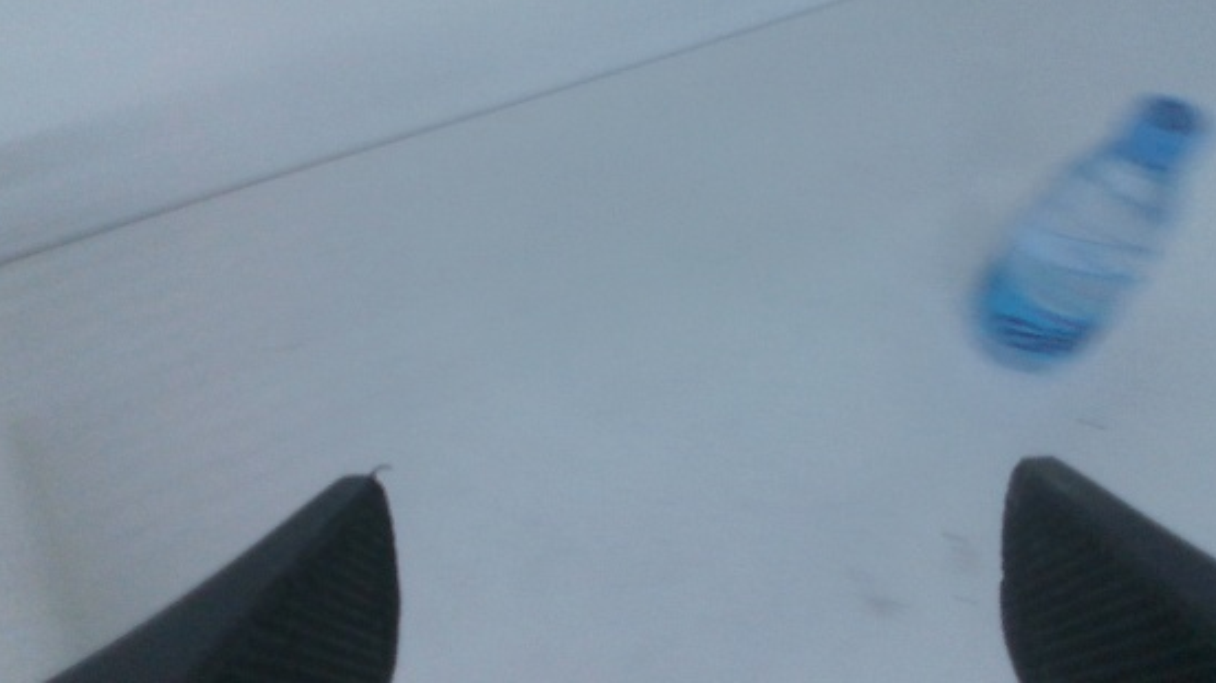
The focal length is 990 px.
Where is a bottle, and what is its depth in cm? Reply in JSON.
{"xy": [1082, 245], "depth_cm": 45.0}
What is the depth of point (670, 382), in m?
0.518
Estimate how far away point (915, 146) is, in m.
0.630
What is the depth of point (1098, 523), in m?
0.097
